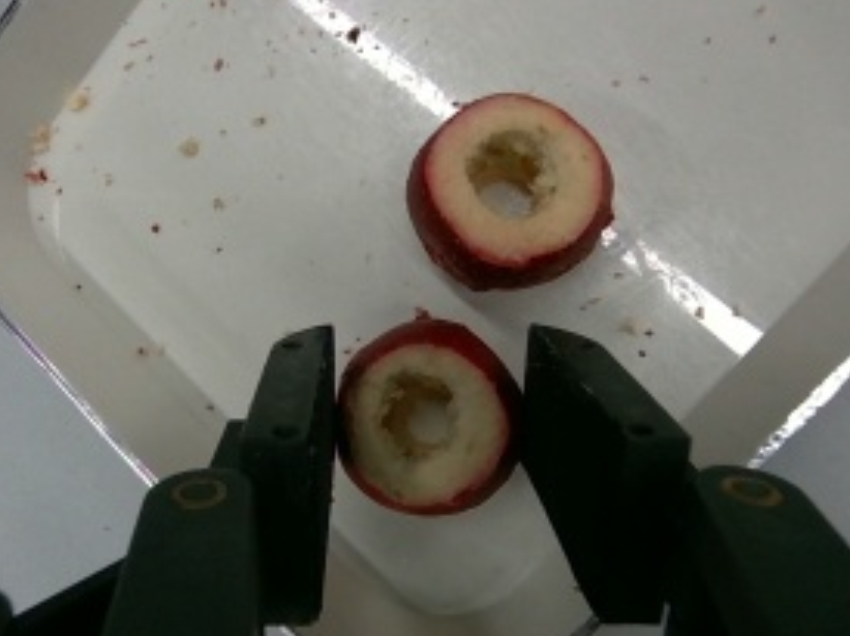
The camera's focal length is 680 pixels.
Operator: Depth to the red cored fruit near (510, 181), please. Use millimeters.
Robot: About 104 millimeters
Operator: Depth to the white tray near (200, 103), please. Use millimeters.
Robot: About 136 millimeters
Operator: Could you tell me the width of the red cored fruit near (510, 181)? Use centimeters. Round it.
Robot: About 3 centimeters
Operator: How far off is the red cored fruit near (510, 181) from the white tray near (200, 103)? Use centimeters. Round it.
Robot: About 7 centimeters
